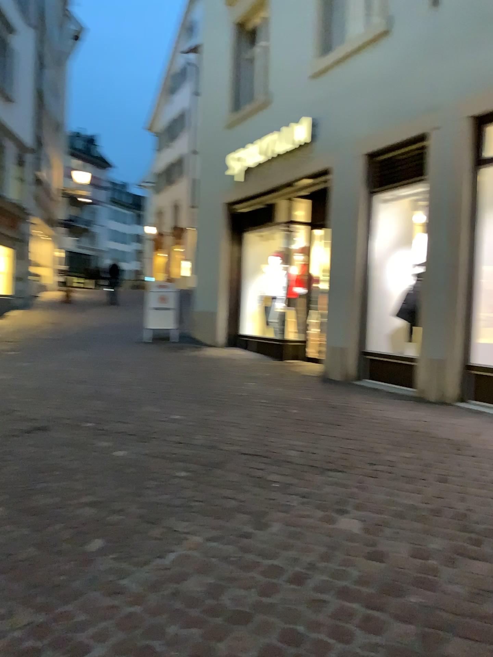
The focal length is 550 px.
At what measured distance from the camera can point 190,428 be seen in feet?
14.2

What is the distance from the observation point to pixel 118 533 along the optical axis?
2.64 meters

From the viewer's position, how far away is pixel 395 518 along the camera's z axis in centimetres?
268

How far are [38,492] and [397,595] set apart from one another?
2.10 m

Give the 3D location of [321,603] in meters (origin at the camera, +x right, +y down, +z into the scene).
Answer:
(0.28, 1.06, 2.05)

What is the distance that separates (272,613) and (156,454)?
1884mm

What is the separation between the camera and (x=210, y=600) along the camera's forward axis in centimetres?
210

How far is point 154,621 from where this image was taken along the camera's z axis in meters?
2.00

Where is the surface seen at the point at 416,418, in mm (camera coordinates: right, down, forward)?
(1401, 798, 4480)

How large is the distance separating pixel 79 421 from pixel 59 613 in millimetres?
2698

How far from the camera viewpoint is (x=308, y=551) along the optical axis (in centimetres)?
242

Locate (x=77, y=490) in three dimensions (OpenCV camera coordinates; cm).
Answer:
(-99, 99, 319)

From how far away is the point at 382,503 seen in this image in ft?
9.37

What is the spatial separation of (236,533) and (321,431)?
166cm

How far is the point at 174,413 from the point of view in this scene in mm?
4797

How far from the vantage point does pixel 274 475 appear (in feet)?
10.8

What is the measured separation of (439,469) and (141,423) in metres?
2.38
